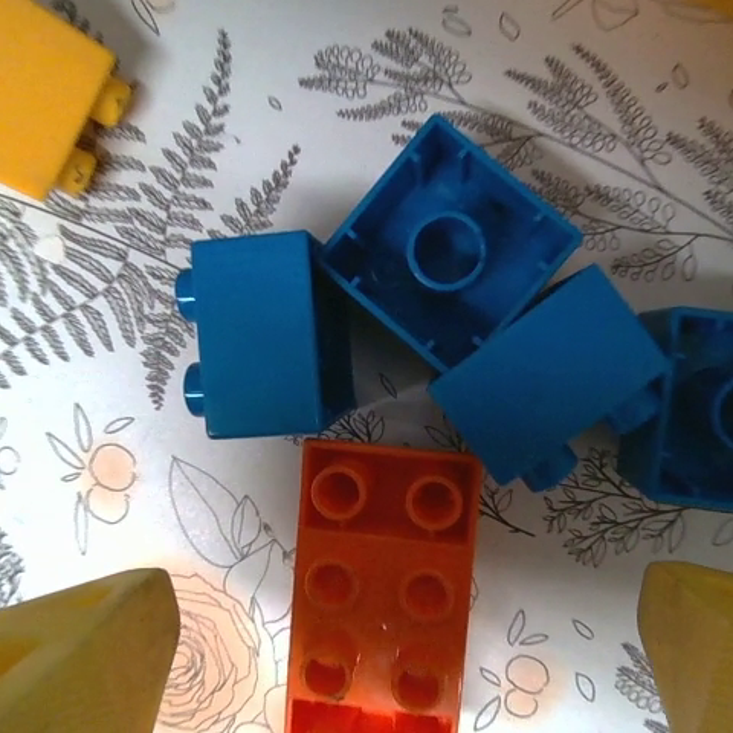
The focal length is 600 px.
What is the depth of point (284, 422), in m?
0.092
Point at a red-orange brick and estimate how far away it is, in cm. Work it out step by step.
Pixel: (385, 581)
Opposite edges: (293, 585), (471, 597)
Apparent span = √((471 - 293)² + (597 - 585)²) = 178 px
Real span ≈ 3.1 cm
Depth = focal length · real span / apparent span = 600 · 3.1 / 178 = 10.4 cm
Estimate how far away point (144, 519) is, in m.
0.127
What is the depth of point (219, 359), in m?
0.092
